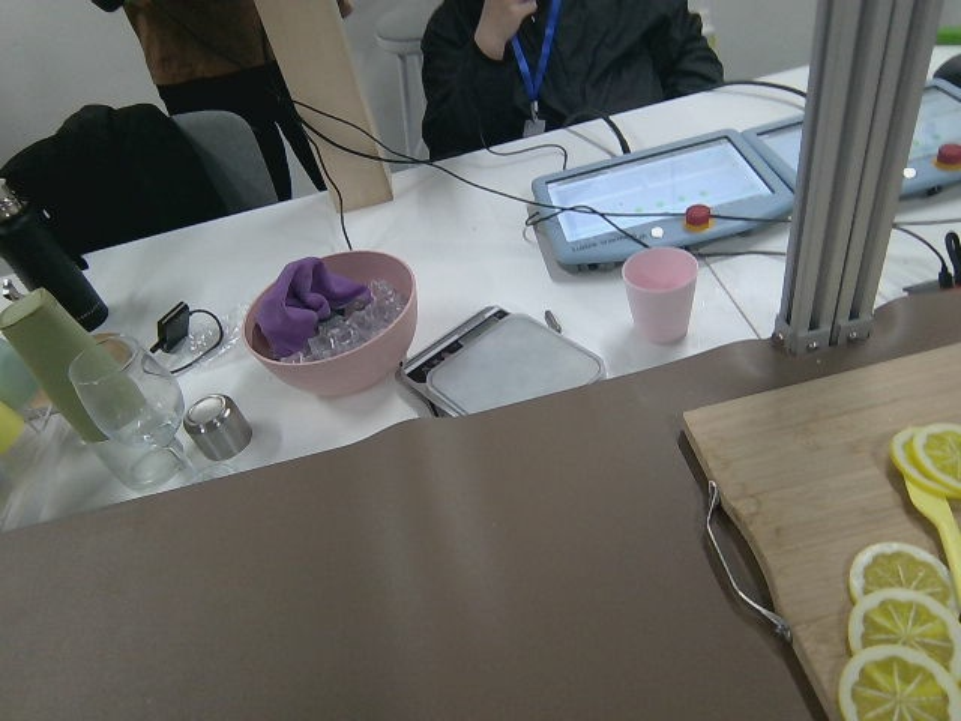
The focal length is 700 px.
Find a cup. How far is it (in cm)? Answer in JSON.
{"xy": [658, 274], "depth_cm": 74.2}
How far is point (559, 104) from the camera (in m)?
1.264
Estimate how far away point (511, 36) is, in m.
1.164
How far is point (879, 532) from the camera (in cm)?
42.8
